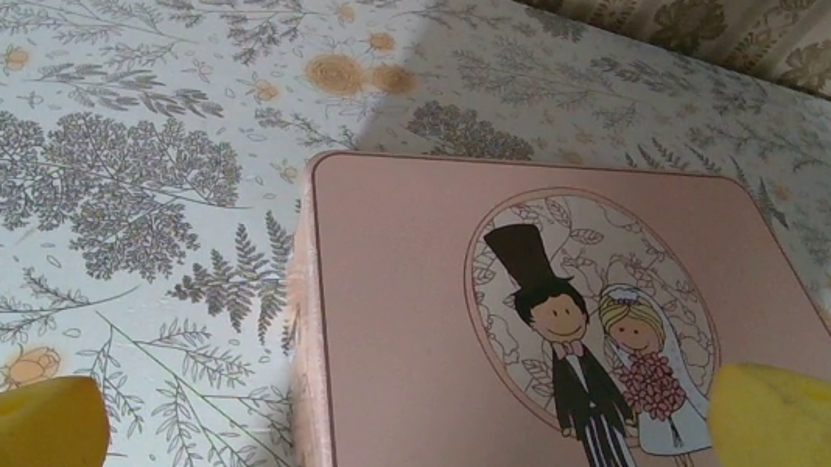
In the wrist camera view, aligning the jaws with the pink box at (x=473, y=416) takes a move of 2.6 cm to the right and 9.6 cm down.
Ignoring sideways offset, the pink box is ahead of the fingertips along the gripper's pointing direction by 8.6 cm.
